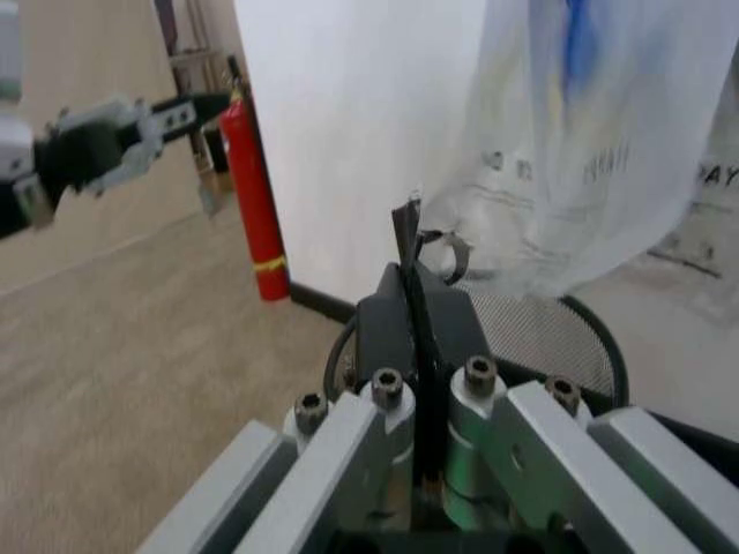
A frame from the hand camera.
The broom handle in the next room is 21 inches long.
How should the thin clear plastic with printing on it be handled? Pinch it gently so it doesn't tear.
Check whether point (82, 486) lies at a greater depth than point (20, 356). no
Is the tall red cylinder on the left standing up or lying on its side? The red cylinder is standing up.
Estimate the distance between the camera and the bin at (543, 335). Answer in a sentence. It's 0.579 m away.
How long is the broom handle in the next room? The broom handle is 21 inches long.
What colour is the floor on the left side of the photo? Beige or light brown
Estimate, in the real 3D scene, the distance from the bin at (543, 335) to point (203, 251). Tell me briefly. Estimated: 1.399 m.
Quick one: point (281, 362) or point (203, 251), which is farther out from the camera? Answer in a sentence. Point (203, 251) sits farther back.
